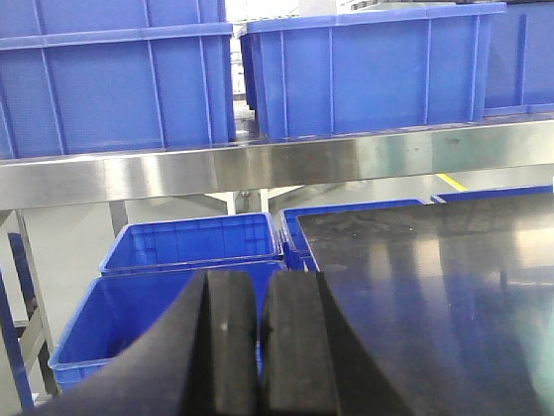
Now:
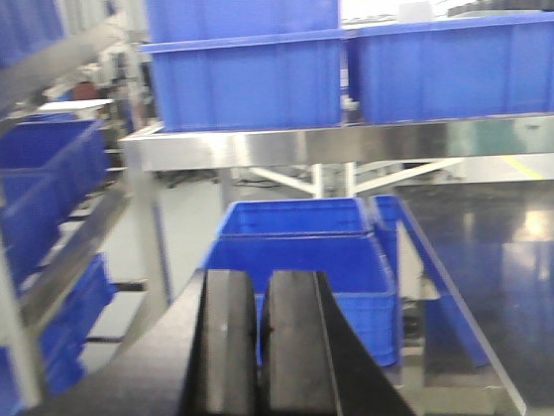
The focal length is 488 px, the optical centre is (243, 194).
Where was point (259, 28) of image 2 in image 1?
[118, 19]
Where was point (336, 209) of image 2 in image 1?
[244, 227]
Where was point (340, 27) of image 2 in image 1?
[227, 21]
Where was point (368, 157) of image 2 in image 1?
[266, 183]
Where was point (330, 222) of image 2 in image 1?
[237, 242]
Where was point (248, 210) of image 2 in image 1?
[143, 234]
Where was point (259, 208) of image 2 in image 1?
[155, 231]
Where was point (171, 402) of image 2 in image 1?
on the gripper
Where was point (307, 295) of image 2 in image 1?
on the gripper
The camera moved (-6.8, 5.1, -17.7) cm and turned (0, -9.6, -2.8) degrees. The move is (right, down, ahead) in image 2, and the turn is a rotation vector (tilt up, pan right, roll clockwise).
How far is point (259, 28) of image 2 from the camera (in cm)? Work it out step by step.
In image 1: (118, 19)
Lens distortion: small
Without the rotation = (118, 19) rotated by (0, 9.6, 2.8) degrees = (211, 20)
Disparity in x = 211 - 259 = -48 px
Pixels from centre = 211 - 243 = -32 px
Depth = (focal length × move right - pixels from centre × move ahead) / disparity = (488 × (-6.8) - (-32) × (-17.7)) / (-48) = (-3318.4 - 566.4) / (-48) = -3884.8 / (-48) = 80.9 cm
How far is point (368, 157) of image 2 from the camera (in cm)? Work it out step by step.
In image 1: (266, 183)
Lens distortion: small
Without the rotation = (266, 183) rotated by (0, 9.6, 2.8) degrees = (350, 186)
Disparity in y = 186 - 157 = 29 px
Pixels from centre = 186 - 194 = -8 px
Depth = (focal length × move down - pixels from centre × move ahead) / disparity = (488 × 5.1 - (-8) × (-17.7)) / 29 = (2488.8 - 141.6) / 29 = 2347.2 / 29 = 80.9 cm
